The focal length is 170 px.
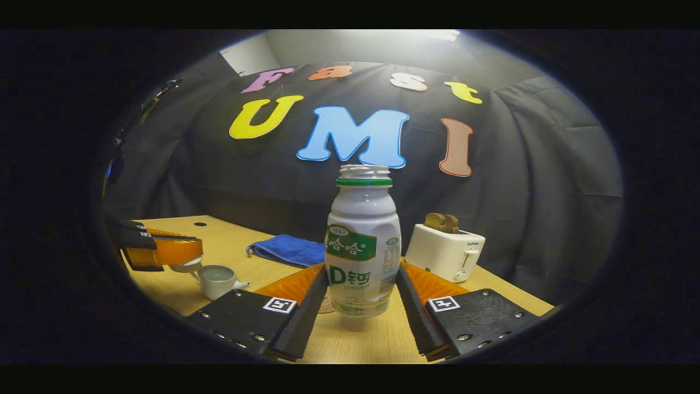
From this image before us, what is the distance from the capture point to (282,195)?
55.4 cm

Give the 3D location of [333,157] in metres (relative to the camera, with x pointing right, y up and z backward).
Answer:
(-0.055, 0.192, -0.512)

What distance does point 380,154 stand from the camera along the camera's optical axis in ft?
1.638

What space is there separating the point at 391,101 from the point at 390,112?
0.066 metres

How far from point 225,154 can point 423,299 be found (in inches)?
33.29

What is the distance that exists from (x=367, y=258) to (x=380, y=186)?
5.4 cm

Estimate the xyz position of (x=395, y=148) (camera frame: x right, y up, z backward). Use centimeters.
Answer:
(14.5, 22.9, -48.8)

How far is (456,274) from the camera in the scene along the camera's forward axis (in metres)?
0.288

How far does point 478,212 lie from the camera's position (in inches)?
19.43

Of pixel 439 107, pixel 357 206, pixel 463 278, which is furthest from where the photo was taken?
pixel 439 107

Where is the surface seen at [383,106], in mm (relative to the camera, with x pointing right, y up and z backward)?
(117, 419, -467)

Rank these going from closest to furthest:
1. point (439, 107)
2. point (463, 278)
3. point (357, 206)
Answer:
point (357, 206) < point (463, 278) < point (439, 107)

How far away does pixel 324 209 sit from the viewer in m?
0.543

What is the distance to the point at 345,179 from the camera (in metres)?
0.108

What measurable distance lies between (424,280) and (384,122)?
548 millimetres

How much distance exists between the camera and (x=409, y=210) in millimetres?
524

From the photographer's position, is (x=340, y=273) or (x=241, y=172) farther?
(x=241, y=172)

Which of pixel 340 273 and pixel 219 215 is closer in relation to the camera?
pixel 340 273

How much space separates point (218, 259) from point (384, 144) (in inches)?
23.92

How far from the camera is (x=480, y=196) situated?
0.483 m

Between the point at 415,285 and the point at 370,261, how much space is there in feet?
0.129

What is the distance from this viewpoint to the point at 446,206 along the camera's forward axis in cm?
50.4
